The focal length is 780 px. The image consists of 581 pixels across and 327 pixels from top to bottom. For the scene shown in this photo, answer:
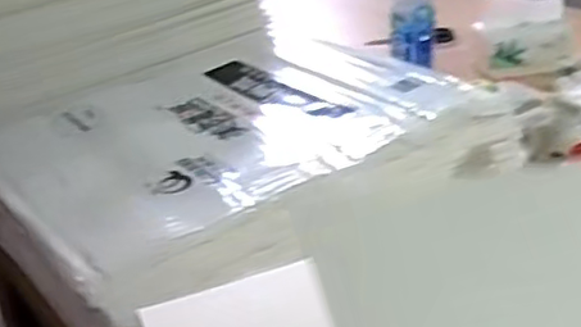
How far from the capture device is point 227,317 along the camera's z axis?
0.68 meters

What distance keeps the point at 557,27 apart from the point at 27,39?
0.87m

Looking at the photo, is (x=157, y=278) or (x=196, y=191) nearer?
(x=157, y=278)

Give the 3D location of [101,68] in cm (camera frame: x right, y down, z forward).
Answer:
(-31.3, -15.8, 126.3)

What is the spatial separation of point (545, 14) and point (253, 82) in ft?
1.74

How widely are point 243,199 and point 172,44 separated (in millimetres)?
516

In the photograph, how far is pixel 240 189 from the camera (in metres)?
0.92

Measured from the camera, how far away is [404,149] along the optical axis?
98.5 centimetres

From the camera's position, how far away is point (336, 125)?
3.433ft

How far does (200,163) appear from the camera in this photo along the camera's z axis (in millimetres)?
972

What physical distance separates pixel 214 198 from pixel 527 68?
666 mm

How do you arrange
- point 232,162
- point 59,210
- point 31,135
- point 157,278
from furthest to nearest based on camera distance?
1. point 31,135
2. point 232,162
3. point 59,210
4. point 157,278

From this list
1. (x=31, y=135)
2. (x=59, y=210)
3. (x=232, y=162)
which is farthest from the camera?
(x=31, y=135)

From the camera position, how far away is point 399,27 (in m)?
1.28

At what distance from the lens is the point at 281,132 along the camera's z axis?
3.403 feet

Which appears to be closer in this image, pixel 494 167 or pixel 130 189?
pixel 130 189

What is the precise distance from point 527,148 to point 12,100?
74.5 cm

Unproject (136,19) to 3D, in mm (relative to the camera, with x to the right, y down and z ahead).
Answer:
(-257, -241, 1276)

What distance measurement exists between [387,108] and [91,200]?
41.3 centimetres

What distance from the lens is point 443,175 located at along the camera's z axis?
1018 millimetres

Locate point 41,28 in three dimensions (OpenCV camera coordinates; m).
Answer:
(-0.387, -0.210, 1.169)

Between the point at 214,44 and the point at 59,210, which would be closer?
the point at 59,210

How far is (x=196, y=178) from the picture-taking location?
942mm
